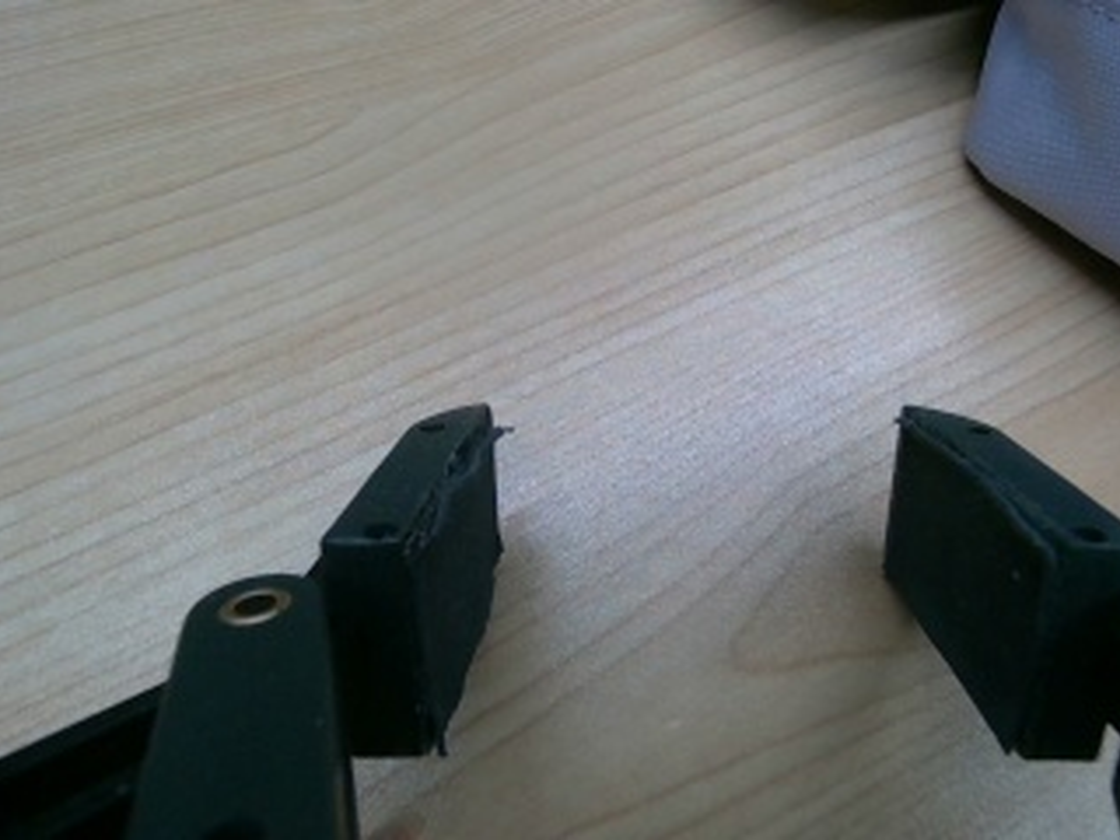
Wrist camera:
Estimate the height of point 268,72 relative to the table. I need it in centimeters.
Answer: Approximately 0.0 cm.
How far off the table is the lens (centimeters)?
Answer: Approximately 10.4 cm.
